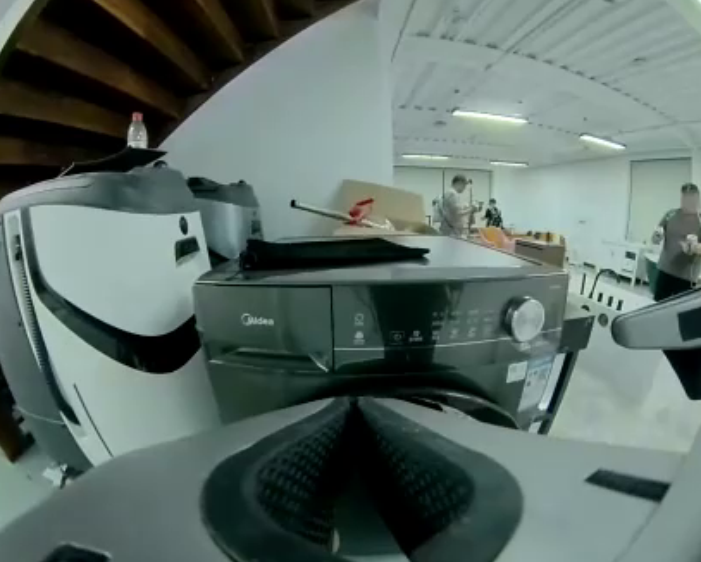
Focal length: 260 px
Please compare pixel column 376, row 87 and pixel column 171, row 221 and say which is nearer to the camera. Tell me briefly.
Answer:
That's pixel column 171, row 221.
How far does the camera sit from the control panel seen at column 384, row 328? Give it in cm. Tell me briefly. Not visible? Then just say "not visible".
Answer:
Depth: 36.8 cm.
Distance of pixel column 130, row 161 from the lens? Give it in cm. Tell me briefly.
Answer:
Estimated at 54.0 cm.
